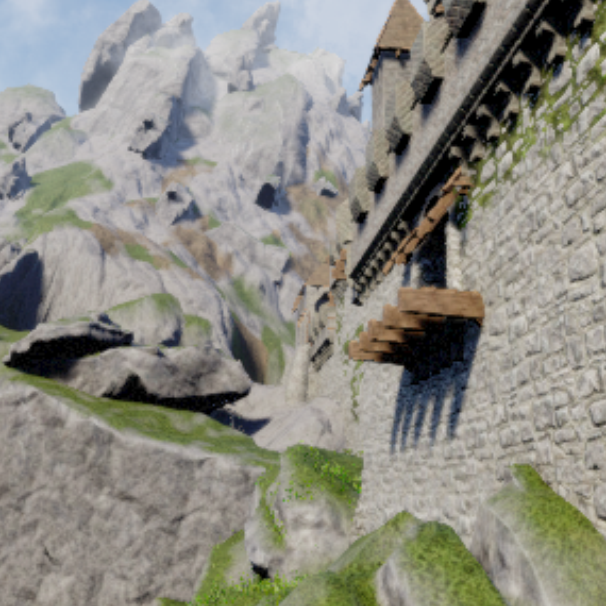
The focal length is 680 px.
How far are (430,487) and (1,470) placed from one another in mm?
35108

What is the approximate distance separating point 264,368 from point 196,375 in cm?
2701

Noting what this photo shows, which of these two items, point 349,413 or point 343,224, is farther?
point 349,413

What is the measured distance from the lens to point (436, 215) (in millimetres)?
18232

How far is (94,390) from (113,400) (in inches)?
64.1

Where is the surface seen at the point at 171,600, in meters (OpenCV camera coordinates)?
(-7.73, 16.31, 39.85)

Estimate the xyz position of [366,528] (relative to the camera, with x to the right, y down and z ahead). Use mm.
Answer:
(1896, 7716, 26251)

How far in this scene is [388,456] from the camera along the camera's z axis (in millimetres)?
23915

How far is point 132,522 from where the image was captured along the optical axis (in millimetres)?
41716

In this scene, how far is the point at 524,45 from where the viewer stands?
1399 centimetres

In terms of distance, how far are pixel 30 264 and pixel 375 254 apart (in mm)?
57776

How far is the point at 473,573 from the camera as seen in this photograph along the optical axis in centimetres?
1005

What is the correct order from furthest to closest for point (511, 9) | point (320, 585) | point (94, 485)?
point (94, 485) > point (511, 9) > point (320, 585)

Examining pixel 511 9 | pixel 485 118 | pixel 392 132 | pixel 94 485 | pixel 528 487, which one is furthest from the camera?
pixel 94 485

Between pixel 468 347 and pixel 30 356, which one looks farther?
pixel 30 356

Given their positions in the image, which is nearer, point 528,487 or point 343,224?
point 528,487

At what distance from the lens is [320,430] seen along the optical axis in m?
50.9

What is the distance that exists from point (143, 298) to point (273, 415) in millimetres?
17758

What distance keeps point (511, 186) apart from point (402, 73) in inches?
1044

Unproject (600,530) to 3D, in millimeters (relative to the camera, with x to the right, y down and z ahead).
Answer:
(4117, 3166, 11510)

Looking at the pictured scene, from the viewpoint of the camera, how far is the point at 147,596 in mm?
40828

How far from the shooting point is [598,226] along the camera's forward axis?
38.6ft

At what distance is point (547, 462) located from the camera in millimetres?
13182
